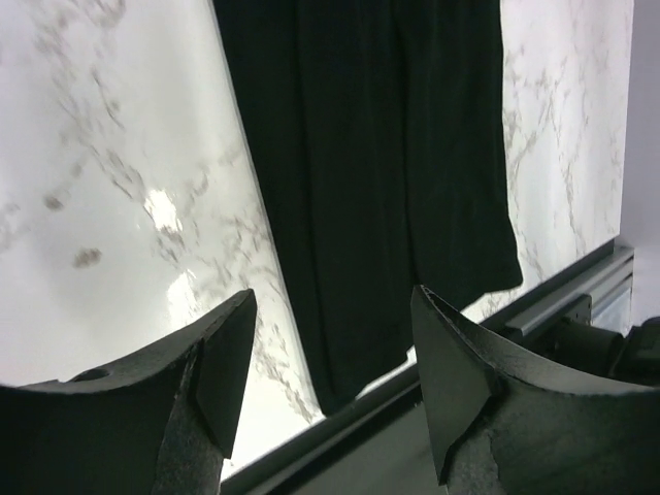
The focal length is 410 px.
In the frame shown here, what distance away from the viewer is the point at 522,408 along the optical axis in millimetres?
60

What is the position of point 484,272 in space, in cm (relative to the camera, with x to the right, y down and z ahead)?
(13.1, 2.1, 35.6)

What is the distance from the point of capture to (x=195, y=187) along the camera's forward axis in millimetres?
195

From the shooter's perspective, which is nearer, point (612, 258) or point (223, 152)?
point (223, 152)

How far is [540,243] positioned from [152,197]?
0.403m

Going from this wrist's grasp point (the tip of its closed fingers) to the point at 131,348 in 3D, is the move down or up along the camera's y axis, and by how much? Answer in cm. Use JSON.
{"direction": "down", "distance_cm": 2.7}

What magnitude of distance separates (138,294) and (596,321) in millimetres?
623

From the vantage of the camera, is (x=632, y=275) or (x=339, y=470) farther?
(x=632, y=275)

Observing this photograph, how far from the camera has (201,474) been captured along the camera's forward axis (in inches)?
3.55

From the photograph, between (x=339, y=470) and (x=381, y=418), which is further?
(x=381, y=418)

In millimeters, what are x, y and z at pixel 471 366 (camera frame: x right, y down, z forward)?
(28, 24, 83)

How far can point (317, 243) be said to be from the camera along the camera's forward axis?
240 mm

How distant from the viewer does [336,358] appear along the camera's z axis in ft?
0.844

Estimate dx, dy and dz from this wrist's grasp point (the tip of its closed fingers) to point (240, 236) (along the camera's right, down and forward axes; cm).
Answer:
(-4.8, -2.5, 6.4)

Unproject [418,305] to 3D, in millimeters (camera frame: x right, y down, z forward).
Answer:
(28, 19, 137)

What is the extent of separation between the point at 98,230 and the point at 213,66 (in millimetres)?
93

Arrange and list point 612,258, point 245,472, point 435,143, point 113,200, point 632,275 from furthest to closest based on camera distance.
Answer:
point 632,275, point 612,258, point 435,143, point 245,472, point 113,200

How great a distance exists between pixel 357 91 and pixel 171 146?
4.70 inches

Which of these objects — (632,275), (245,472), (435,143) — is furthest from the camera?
(632,275)

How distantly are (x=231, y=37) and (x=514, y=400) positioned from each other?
0.652 feet

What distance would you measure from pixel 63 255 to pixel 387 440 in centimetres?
25.3

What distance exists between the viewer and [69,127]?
0.160m

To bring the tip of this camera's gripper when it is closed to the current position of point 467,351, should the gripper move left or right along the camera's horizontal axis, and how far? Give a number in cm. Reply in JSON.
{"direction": "right", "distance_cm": 3.0}

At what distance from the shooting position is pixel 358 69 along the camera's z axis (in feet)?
0.808

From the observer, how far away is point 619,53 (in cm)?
52.3

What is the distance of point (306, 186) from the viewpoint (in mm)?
231

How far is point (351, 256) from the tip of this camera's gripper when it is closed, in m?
0.110
